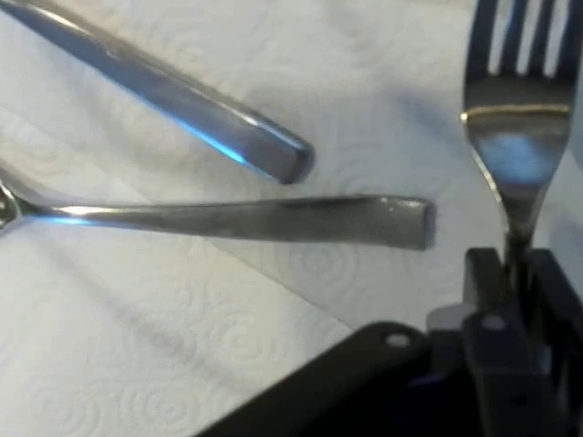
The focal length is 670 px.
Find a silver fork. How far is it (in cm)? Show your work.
Position in the image: (517, 99)
Endpoints: (464, 75), (575, 93)
Size in the image = sqrt((575 - 464)^2 + (93 - 75)^2) = 112 px
Physical size ≈ 2.5 cm
Depth = focal length * physical size / size in the image = 670 * 2.5 / 112 = 15.0 cm
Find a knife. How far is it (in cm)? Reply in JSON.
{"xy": [235, 134], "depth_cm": 20.1}
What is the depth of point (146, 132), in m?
0.21
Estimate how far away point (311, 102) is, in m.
0.20
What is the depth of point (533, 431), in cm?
9.0
